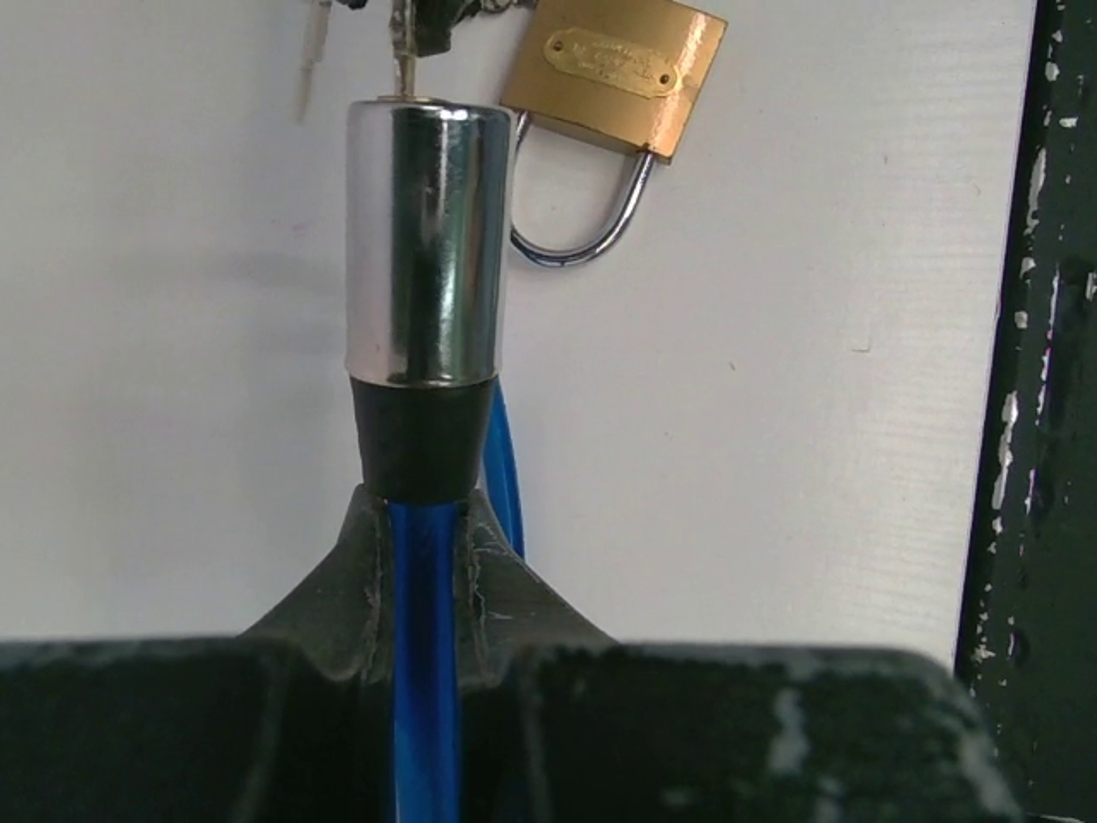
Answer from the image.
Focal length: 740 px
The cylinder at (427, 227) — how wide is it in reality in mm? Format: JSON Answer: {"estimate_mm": 24}
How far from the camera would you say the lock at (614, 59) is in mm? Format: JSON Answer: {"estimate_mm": 258}
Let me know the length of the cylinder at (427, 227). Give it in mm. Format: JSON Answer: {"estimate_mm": 42}
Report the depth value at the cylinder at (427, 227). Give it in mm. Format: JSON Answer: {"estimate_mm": 108}
